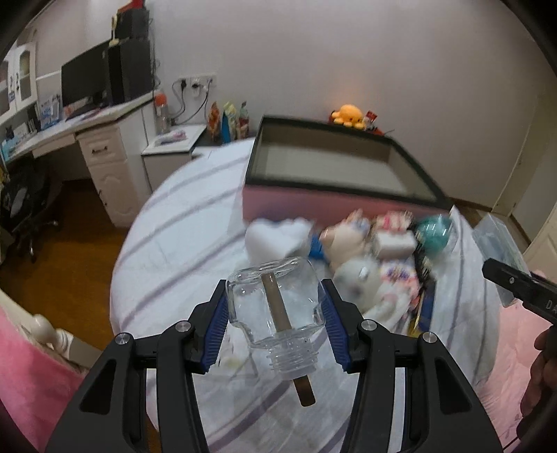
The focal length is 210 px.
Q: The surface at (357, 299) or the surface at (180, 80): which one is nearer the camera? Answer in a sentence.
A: When the surface at (357, 299) and the surface at (180, 80) are compared by distance to the camera, the closer is the surface at (357, 299).
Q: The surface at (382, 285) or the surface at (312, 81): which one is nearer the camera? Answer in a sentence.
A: When the surface at (382, 285) and the surface at (312, 81) are compared by distance to the camera, the closer is the surface at (382, 285).
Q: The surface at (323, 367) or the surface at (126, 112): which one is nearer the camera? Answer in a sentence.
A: When the surface at (323, 367) and the surface at (126, 112) are compared by distance to the camera, the closer is the surface at (323, 367).
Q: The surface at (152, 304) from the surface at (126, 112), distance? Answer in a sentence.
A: The surface at (152, 304) and the surface at (126, 112) are 102.2 cm apart.
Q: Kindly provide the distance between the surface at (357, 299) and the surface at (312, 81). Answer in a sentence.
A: distance from the surface at (357, 299) to the surface at (312, 81) is roughly 132.5 cm
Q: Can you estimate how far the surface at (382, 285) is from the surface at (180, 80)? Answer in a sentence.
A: From the surface at (180, 80) to the surface at (382, 285) it is 142.6 cm.
